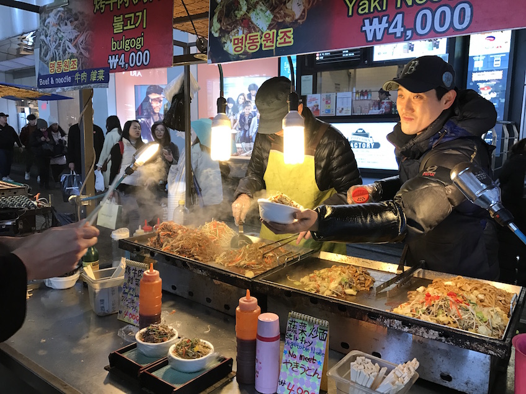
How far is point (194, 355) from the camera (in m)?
1.761
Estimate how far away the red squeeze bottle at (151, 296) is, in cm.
210.4
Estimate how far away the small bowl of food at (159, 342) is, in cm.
193.8
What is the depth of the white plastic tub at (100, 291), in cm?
251.6
